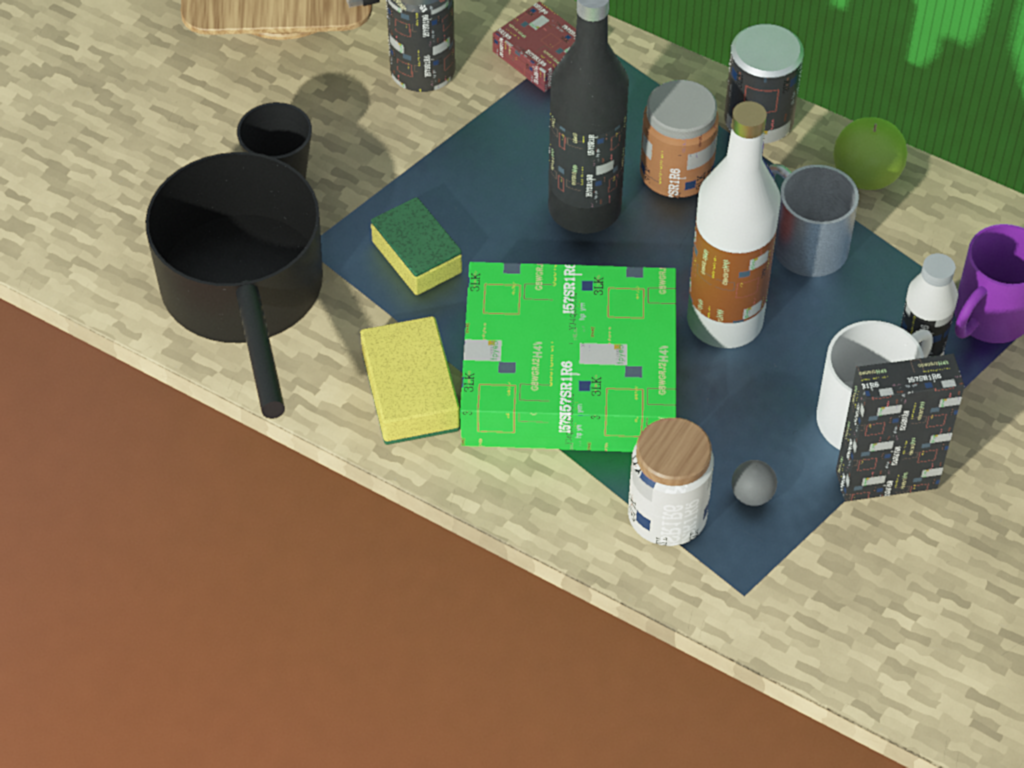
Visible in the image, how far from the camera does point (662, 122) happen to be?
241.9 cm

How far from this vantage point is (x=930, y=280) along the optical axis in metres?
2.27

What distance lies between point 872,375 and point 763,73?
0.43 m

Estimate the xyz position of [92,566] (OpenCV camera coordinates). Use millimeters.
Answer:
(-575, 250, 3314)

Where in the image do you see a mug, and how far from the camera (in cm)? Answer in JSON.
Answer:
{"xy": [992, 286], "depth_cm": 232.4}

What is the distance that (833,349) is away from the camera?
2.28 metres

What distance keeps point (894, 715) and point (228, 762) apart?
1.23 metres

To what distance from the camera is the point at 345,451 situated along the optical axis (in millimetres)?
2314

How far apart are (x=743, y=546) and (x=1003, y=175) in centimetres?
79.1

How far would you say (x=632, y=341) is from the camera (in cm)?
231.6

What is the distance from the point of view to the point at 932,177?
2.52 m

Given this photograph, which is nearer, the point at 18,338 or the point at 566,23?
the point at 566,23

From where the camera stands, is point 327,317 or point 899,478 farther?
point 327,317

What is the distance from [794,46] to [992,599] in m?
0.62

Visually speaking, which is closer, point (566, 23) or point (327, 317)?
point (327, 317)

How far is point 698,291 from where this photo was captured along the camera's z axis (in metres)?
2.34

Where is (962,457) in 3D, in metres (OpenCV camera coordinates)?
(0.431, 0.070, 2.311)

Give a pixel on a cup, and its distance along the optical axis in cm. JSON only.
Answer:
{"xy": [277, 133], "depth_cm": 250.0}

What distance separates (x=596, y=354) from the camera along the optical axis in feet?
7.57
